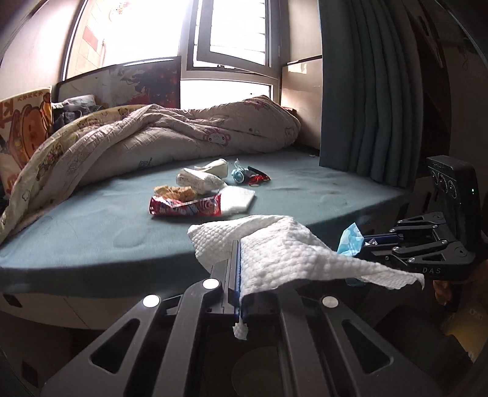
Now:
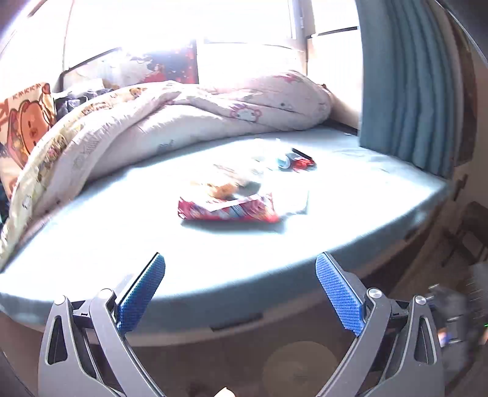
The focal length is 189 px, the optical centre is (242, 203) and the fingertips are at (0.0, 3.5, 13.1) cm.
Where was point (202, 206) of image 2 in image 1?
[167, 205]
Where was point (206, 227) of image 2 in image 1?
[170, 221]
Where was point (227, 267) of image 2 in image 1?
[178, 245]
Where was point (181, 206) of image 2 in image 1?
[152, 205]
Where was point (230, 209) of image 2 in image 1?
[187, 207]
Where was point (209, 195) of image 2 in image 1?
[174, 198]
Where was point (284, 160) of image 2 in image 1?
[239, 175]
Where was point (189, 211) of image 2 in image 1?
[158, 209]
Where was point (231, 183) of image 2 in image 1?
[191, 190]
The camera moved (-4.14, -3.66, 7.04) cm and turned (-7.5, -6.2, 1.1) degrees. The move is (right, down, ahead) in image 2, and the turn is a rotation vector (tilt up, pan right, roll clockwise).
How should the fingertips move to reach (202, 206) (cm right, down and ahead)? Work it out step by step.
Same point in image 1: (167, 205)
Lens distortion: small
With the camera's turn undone = (167, 205) rotated by (7.5, 6.2, -1.1) degrees = (189, 182)
Parallax in y = 182 − 206 = -24 px
Pixels from centre = 182 − 203 = -21 px
Depth = (focal length × move down − pixels from centre × move ahead) ÷ parallax = (189 × (-3.66) − (-21) × 7.04) ÷ (-24) = (-691.74 − (-147.84)) ÷ (-24) = -543.9 ÷ (-24) = 22.7 cm
Right of the camera = (x − centre x) × depth ÷ focal length = (202 − 242) × 22.7 ÷ 189 = -4.8 cm
Down from the camera = (y − centre y) × depth ÷ focal length = (206 − 203) × 22.7 ÷ 189 = 0.4 cm
Offset = (right, down, depth) − fingertips = (-4.8, 0.4, 22.7) − (0.0, 3.5, 13.1) = (-4.8, -3.1, 9.6) cm
Between the fingers? no
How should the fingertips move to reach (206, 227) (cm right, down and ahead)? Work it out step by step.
Same point in image 1: (170, 221)
Lens distortion: small
With the camera's turn undone = (170, 221) rotated by (7.5, 6.2, -1.1) degrees = (193, 197)
Parallax in y = 197 − 227 = -30 px
Pixels from centre = 197 − 203 = -6 px
Depth = (focal length × move down − pixels from centre × move ahead) ÷ parallax = (189 × (-3.66) − (-6) × 7.04) ÷ (-30) = (-691.74 − (-42.24)) ÷ (-30) = -649.5 ÷ (-30) = 21.6 cm
Right of the camera = (x − centre x) × depth ÷ focal length = (206 − 242) × 21.6 ÷ 189 = -4.1 cm
Down from the camera = (y − centre y) × depth ÷ focal length = (227 − 203) × 21.6 ÷ 189 = 2.7 cm
Offset = (right, down, depth) − fingertips = (-4.1, 2.7, 21.6) − (0.0, 3.5, 13.1) = (-4.1, -0.8, 8.5) cm
Between the fingers? no
